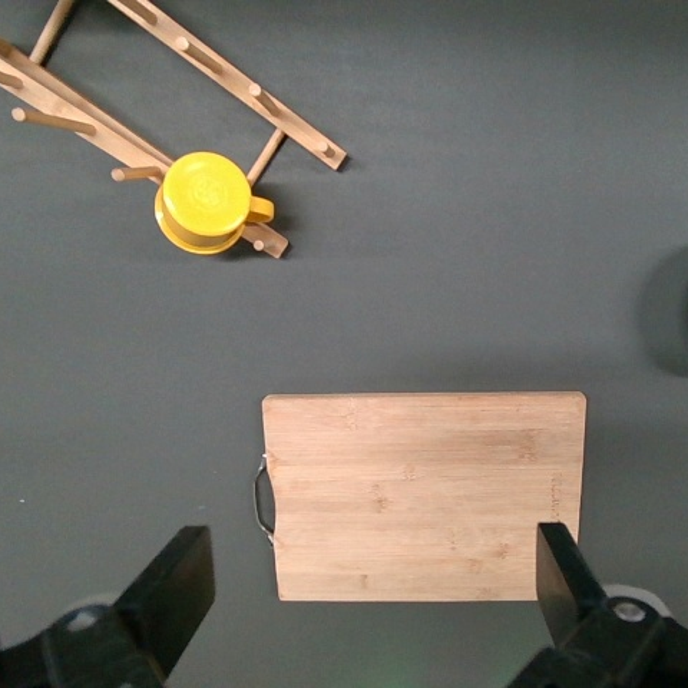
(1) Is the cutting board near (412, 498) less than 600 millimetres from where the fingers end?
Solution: yes
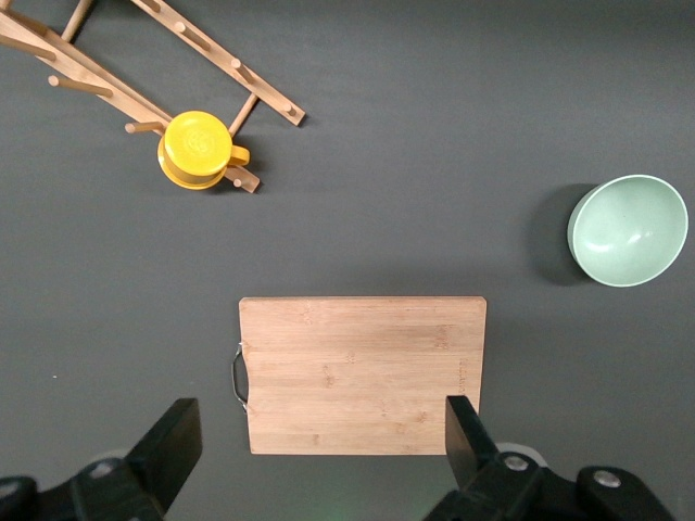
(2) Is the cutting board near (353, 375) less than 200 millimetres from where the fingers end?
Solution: no
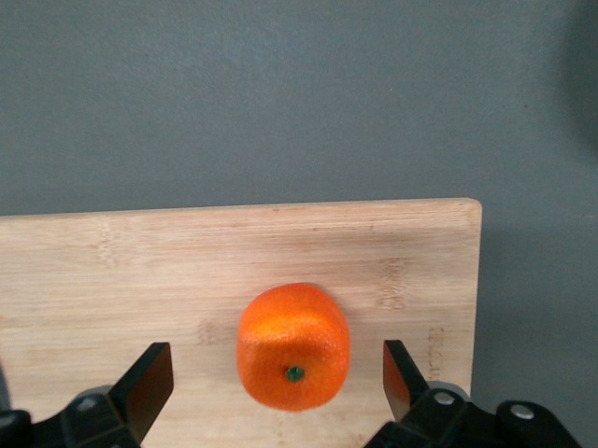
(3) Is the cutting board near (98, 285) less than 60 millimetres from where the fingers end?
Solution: no
